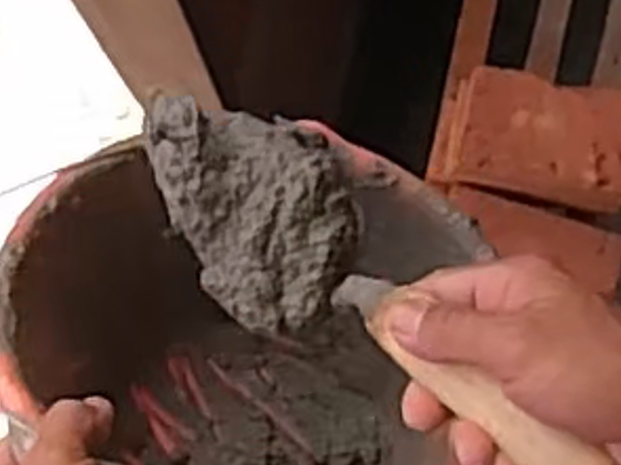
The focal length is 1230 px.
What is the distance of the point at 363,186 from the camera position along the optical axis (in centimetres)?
64.6

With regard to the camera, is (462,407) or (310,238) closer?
(462,407)

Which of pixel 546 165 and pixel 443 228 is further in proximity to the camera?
pixel 546 165

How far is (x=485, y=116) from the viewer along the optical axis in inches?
48.12

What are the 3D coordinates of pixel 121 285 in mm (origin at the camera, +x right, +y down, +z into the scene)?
(-113, 32, 745)

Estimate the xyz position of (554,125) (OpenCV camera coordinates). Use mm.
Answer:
(245, -108, 1218)

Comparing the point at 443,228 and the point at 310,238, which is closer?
the point at 310,238

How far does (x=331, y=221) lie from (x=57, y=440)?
0.151 m

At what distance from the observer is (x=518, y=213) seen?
1304 millimetres

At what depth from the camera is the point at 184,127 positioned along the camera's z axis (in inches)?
21.50

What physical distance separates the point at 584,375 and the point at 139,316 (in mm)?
365

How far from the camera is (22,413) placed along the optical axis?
1.826 feet

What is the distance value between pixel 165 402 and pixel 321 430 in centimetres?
9.3

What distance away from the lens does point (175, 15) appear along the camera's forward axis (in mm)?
1177

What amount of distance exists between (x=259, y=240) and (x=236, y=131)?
0.061m

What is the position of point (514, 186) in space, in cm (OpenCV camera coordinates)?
(20.9, -4.7, 124.6)

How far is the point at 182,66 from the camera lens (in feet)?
4.380

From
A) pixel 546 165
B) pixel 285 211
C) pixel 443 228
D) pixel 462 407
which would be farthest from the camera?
pixel 546 165

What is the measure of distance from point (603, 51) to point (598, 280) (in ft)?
1.058

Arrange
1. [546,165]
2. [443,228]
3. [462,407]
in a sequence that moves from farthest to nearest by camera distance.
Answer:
[546,165], [443,228], [462,407]

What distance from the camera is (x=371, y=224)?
2.127 feet

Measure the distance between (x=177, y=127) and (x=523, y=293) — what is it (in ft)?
0.565

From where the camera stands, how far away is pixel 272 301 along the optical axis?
1.796 feet
